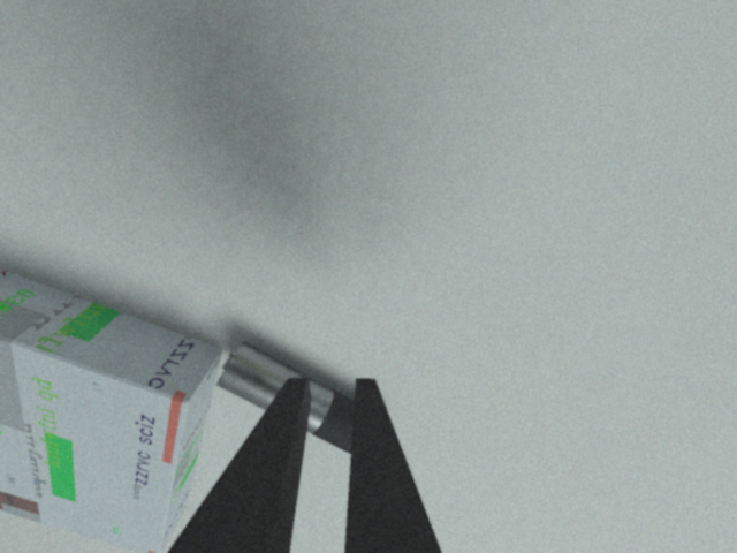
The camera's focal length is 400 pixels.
* **wrist image vertical delta from the tool axis to the box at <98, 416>:** Down 3.8cm.
* **the surface at <267, 267> range from camera:** 13.4cm.
* **the surface at <267, 267> side-to-side offset from the gripper axis:** Left 2.5cm.
* **Gripper-view vertical move to the surface at <267, 267>:** Up.
* **the battery horizontal side vs hand:** Left.
* **the box lateral displacement from the gripper axis:** Left 8.8cm.
